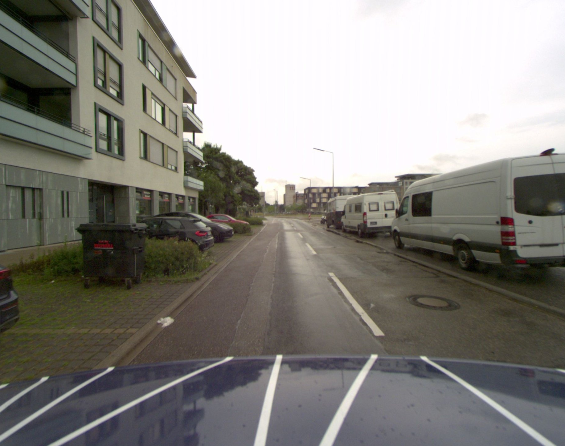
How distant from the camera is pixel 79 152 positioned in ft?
42.7

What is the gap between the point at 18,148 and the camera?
10417mm

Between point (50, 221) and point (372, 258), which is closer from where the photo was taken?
point (372, 258)

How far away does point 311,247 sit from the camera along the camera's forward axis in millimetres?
12734

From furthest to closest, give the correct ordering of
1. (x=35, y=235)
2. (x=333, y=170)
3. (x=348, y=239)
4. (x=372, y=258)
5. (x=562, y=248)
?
(x=333, y=170), (x=348, y=239), (x=35, y=235), (x=372, y=258), (x=562, y=248)

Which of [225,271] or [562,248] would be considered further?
[225,271]

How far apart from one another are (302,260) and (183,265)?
391 centimetres

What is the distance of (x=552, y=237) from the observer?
5456 millimetres

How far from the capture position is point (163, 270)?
6701mm

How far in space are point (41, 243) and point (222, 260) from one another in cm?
817

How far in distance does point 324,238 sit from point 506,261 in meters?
10.8

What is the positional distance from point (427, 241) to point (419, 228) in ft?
2.02

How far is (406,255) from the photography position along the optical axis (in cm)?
1041

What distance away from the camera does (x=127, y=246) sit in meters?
5.62

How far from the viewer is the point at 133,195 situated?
18.7m

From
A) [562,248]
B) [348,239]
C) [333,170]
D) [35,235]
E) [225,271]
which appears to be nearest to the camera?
[562,248]

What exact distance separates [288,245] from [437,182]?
682 centimetres

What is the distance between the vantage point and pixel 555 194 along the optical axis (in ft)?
18.3

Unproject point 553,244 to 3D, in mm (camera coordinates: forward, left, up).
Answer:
(5449, -5159, -402)

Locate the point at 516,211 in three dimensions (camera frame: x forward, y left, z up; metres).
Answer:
(5.59, -4.60, 0.24)

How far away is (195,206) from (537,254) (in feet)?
103

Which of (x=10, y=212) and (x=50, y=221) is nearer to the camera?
(x=10, y=212)

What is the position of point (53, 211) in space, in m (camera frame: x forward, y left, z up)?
(12.09, 10.03, 0.52)
